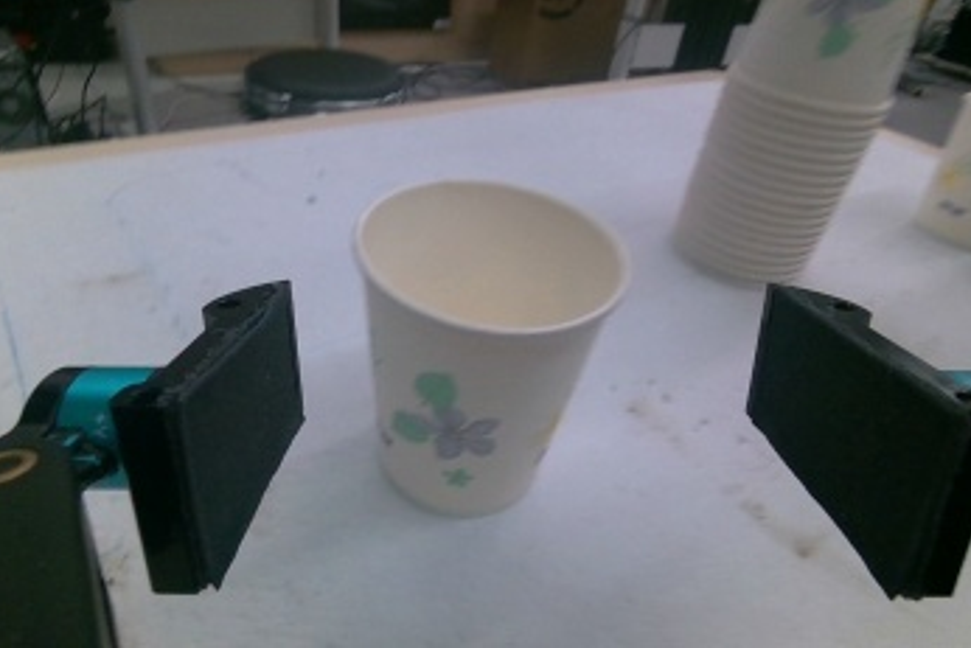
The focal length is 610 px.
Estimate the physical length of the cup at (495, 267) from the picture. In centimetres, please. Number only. 9.5
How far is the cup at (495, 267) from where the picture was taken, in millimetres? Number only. 186
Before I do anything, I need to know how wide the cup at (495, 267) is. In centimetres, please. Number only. 5.9
